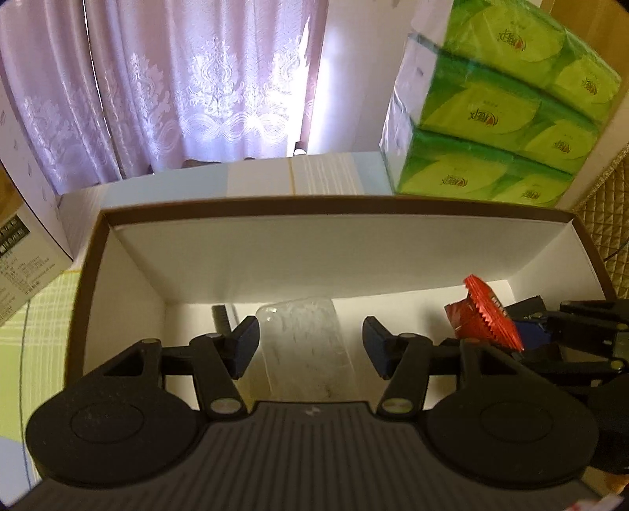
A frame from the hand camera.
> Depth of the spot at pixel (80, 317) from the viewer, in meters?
It's about 0.093 m away.
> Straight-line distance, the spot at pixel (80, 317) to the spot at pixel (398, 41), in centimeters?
roughly 114.5 cm
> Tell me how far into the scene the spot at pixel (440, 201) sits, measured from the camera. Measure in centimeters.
That's 15.1 cm.
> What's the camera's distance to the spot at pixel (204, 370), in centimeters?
Roughly 7.5 cm from the viewpoint.
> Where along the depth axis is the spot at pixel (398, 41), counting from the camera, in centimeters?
82.4 cm or so.
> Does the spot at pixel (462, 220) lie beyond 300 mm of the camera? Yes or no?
no
